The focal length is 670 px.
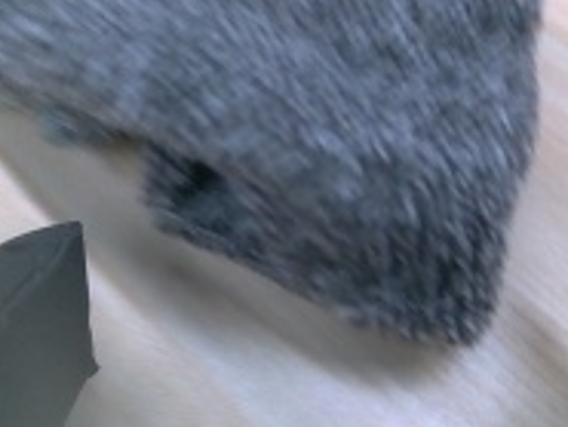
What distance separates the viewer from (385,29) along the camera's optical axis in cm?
10.1

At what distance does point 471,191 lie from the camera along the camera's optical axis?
8.9 cm

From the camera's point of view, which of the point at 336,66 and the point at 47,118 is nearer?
the point at 336,66

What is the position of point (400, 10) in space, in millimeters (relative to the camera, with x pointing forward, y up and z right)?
(103, 31, 18)

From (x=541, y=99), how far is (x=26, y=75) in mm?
98

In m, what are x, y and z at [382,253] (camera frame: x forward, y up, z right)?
(0.091, -0.005, 0.013)

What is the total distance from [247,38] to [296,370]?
0.054 meters

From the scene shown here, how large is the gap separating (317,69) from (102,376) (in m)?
0.060

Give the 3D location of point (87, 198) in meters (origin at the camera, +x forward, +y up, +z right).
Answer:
(0.124, 0.003, -0.037)

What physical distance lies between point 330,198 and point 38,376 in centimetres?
4.1

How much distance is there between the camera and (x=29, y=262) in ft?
0.258

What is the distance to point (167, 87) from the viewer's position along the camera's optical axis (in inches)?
3.40

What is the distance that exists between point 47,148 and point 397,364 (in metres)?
0.077

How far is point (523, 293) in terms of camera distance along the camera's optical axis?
0.117 m

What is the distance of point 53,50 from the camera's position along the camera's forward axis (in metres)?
0.092

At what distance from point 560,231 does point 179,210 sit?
69mm

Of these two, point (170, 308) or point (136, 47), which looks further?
point (170, 308)

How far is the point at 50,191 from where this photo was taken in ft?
0.410

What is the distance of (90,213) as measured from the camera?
123mm

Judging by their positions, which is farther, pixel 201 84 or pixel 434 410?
pixel 434 410

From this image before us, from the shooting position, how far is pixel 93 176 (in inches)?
4.98
